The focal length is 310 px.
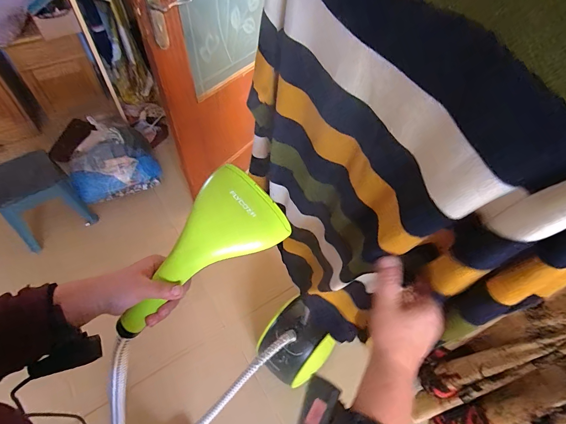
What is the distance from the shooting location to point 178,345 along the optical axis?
4.284ft

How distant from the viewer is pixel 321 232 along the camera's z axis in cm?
53.9

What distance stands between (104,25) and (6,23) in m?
0.45

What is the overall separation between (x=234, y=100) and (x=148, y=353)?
1.16 meters

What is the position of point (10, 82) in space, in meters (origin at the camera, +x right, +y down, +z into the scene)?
(-1.570, -0.746, 1.806)

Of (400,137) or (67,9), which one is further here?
(67,9)

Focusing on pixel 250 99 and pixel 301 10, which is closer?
pixel 301 10

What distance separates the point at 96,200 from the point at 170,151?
0.69 metres

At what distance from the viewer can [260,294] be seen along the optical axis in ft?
4.77

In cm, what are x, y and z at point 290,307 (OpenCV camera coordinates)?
(2.6, 36.0, 117.2)

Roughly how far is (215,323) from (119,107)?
1.58 metres

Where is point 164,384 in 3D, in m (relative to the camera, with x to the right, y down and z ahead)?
(-0.459, 0.665, 1.209)

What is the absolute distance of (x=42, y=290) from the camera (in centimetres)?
36.8

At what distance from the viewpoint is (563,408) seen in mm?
578

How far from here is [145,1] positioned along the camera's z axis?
903 mm

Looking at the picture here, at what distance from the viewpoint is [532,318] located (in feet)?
2.09

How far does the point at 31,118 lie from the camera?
193.7cm

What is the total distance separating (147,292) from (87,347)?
10.5 cm

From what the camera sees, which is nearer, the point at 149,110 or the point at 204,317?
the point at 204,317

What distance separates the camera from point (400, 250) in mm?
342

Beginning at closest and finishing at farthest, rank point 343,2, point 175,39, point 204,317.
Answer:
point 343,2 → point 175,39 → point 204,317

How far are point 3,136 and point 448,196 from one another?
8.193 ft

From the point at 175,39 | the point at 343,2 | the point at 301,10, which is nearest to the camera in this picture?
the point at 343,2
